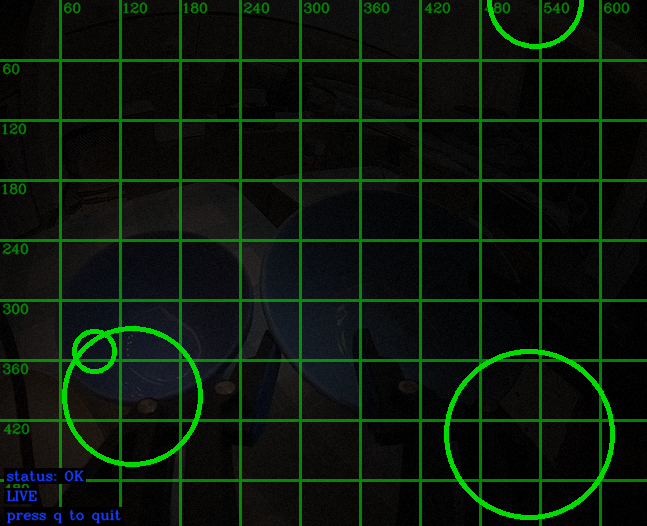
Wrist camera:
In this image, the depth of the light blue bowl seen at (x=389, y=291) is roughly 8.6 inches.
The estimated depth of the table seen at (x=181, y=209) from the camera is 16.7 inches.
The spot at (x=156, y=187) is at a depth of 45.9 inches.
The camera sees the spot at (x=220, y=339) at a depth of 8.2 inches.
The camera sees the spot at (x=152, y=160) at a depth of 41.8 inches.
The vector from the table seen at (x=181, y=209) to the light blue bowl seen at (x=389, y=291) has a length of 15.5 inches.
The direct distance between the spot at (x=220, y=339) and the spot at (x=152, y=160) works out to 50.6 inches.
